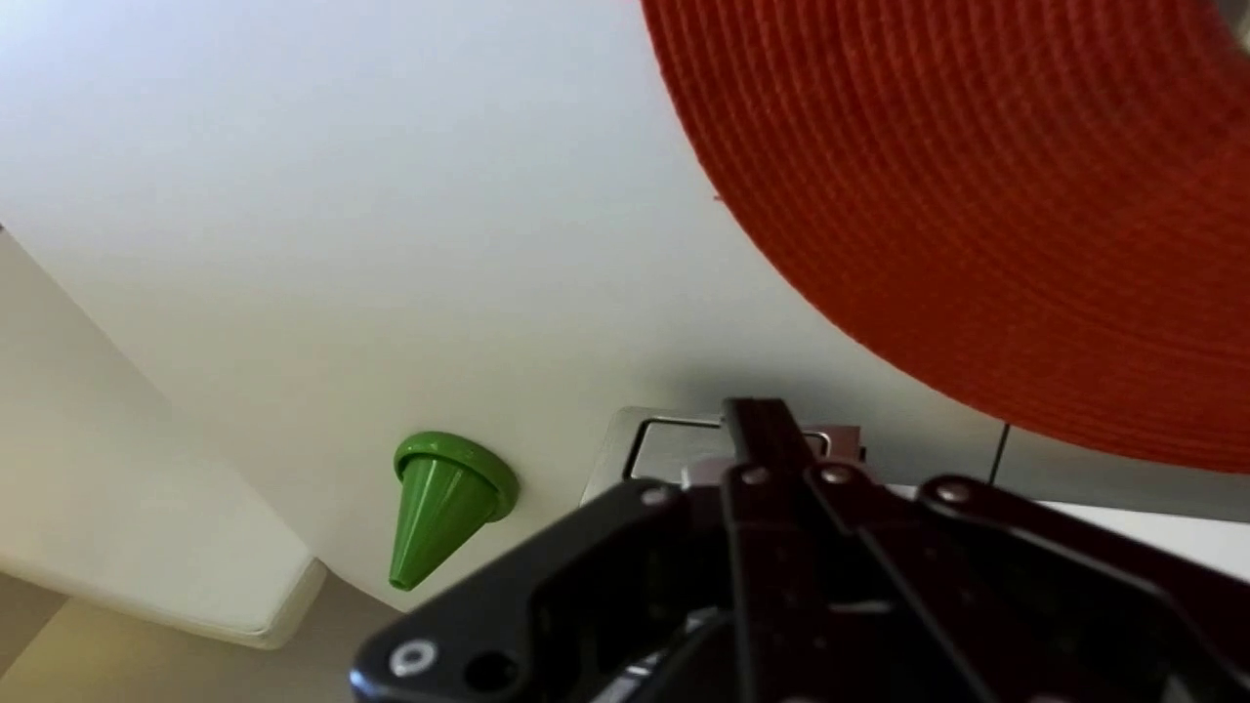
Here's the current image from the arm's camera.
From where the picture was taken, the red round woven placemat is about 19 cm away.
